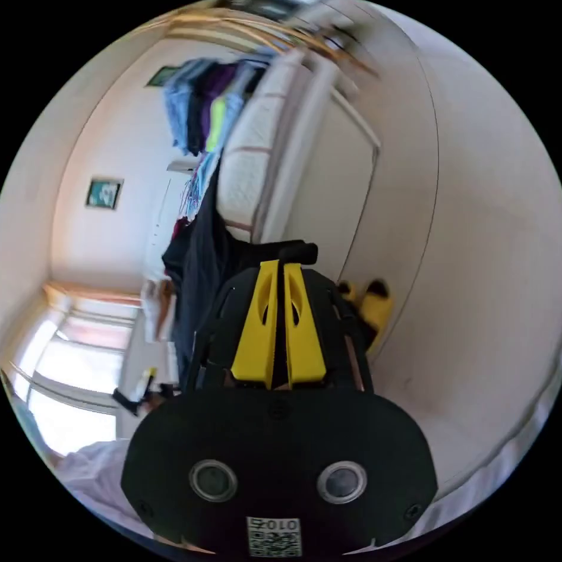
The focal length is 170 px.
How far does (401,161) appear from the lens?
1.683 feet

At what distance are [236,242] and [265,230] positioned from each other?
0.071 m

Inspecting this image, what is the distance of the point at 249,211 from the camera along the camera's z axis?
33.6 centimetres

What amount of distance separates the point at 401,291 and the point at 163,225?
2.793m

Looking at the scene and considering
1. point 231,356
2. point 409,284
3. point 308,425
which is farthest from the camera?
point 409,284

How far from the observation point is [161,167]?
169.6 cm

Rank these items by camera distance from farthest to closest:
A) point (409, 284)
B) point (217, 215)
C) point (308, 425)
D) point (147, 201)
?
point (147, 201) > point (409, 284) > point (217, 215) > point (308, 425)

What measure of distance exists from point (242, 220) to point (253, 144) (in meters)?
0.176

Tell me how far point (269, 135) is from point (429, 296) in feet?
2.138

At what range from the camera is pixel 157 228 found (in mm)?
1999

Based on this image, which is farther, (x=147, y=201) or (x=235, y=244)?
(x=147, y=201)

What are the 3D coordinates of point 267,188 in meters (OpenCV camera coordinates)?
(-0.031, -0.201, 0.332)

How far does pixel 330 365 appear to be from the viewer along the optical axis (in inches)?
2.40

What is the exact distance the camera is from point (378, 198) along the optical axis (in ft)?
2.005

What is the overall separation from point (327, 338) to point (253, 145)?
0.397 meters

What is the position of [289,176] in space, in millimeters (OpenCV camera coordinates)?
(18, -240, 339)

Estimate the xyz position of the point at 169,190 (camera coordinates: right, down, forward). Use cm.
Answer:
(-160.5, -130.4, 188.8)

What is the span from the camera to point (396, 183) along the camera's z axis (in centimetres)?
54.1

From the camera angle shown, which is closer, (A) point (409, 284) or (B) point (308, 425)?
(B) point (308, 425)

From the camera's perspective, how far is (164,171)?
174.1cm

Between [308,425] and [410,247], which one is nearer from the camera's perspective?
[308,425]

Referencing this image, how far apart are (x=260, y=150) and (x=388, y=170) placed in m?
0.636

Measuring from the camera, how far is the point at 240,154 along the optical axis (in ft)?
0.972
